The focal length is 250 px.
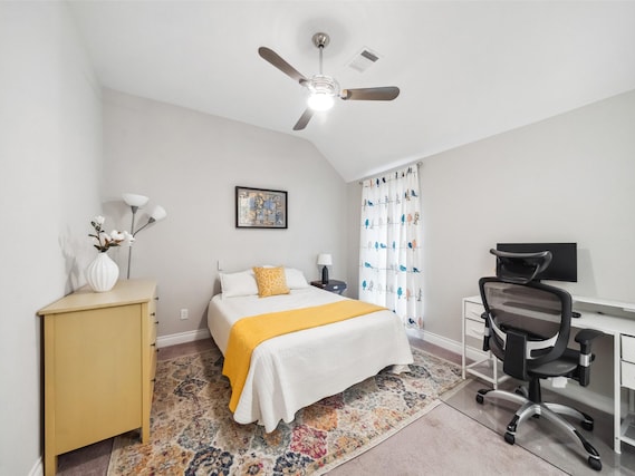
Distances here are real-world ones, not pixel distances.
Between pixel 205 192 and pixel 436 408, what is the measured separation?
3353 mm

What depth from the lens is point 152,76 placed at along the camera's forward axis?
259 cm

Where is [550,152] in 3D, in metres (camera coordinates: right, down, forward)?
(2.06, -0.76, 2.20)

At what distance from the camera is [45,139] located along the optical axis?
1.42 m

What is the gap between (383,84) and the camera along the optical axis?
2531mm

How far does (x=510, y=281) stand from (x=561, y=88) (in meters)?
1.67

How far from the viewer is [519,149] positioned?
94.2 inches

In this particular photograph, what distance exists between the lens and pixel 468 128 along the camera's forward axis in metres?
2.64

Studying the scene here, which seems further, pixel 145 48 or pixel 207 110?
pixel 207 110

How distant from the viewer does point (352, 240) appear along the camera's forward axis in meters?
4.46

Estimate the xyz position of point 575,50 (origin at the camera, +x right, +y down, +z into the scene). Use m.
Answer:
(1.84, -1.34, 1.77)

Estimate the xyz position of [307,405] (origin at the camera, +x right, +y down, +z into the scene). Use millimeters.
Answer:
(-72, 1208, 1789)

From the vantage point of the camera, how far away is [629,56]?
1.69 meters

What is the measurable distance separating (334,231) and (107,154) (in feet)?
10.5

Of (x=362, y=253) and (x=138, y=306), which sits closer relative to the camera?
(x=138, y=306)

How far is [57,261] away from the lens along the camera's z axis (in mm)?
1544

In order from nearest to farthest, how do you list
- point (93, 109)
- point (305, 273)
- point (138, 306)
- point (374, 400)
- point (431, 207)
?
point (138, 306) < point (374, 400) < point (93, 109) < point (431, 207) < point (305, 273)

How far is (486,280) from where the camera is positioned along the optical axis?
184 centimetres

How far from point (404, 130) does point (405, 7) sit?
4.49 feet

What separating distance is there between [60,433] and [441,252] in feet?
11.4

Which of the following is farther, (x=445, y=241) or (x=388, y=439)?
(x=445, y=241)

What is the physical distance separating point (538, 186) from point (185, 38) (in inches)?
133

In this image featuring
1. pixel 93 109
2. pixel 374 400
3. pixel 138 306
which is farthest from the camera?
pixel 93 109
